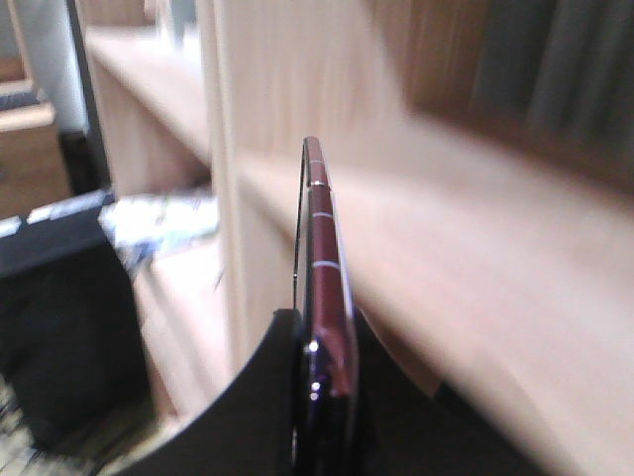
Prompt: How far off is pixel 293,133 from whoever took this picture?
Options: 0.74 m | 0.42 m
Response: 0.42 m

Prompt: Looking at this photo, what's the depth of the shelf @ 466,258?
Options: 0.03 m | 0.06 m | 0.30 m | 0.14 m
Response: 0.30 m

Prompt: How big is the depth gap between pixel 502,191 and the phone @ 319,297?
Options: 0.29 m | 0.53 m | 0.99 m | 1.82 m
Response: 0.29 m

